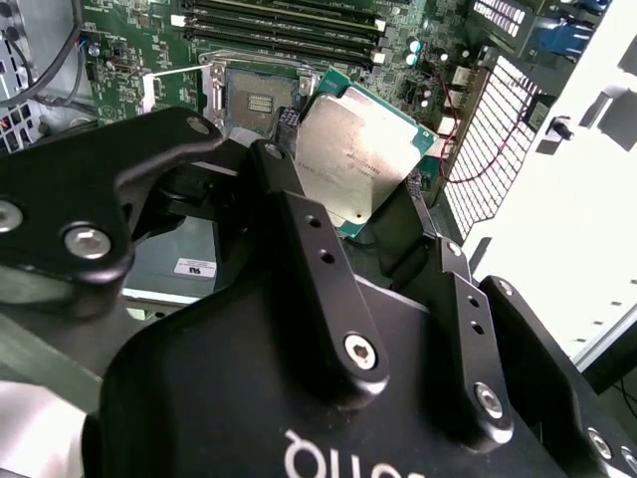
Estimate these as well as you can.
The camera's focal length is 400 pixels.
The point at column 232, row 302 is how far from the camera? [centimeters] I'd estimate 7.3 centimeters.
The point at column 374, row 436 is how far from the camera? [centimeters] I'd estimate 6.4 centimeters.
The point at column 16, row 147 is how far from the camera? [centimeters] I'd estimate 34.1 centimeters.
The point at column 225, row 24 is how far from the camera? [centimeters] I'd estimate 29.3 centimeters.
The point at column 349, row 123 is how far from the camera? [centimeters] I'd estimate 14.8 centimeters.
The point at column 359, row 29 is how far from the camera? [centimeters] I'd estimate 29.2 centimeters.
